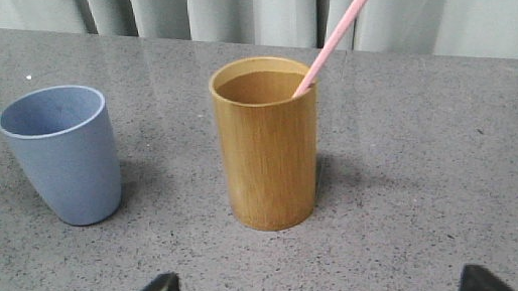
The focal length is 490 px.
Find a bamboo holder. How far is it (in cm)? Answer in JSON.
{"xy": [266, 142], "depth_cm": 36.9}
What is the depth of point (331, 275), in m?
0.396
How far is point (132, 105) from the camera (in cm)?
59.9
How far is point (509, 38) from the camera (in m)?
0.684
